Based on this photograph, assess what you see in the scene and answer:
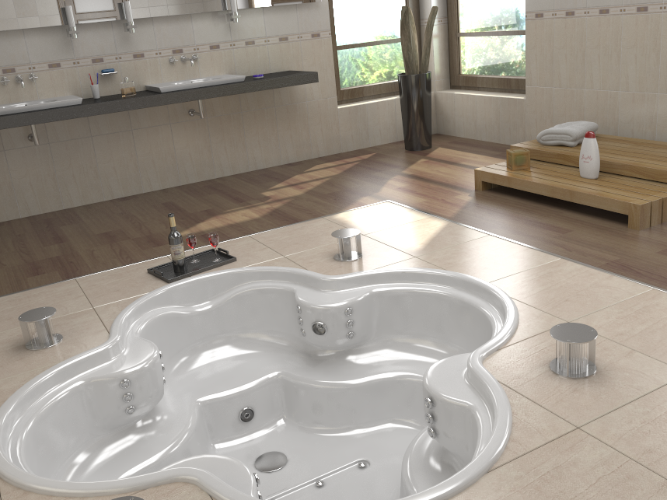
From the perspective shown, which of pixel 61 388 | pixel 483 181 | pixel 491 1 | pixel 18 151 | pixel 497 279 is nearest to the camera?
pixel 61 388

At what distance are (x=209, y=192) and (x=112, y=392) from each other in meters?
2.74

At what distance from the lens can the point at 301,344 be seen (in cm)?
342

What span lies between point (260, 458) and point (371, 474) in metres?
0.51

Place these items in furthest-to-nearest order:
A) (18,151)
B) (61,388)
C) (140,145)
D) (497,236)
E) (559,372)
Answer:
1. (140,145)
2. (18,151)
3. (497,236)
4. (61,388)
5. (559,372)

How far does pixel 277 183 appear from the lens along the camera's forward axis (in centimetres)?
531

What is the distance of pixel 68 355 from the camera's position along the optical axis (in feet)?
9.13

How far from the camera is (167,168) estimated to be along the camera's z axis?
5.49 m

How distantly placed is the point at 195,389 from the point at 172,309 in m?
0.41

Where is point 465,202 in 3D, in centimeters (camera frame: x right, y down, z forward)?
(83, -30, 433)

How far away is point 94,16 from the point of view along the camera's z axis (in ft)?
16.0

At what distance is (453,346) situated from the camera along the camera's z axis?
10.5ft

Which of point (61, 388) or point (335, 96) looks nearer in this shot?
point (61, 388)

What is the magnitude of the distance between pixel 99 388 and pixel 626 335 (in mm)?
2001

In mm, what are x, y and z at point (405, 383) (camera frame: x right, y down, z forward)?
(331, 615, 3176)

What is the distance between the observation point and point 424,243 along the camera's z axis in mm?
3675

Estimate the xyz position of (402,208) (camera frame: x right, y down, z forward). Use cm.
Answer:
(43, -26, 433)

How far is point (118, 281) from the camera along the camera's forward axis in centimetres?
357

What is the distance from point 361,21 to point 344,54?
33 centimetres

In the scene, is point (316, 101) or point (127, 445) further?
point (316, 101)

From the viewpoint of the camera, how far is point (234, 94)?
5097 mm

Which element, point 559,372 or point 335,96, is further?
point 335,96

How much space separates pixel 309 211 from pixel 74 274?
1497 mm
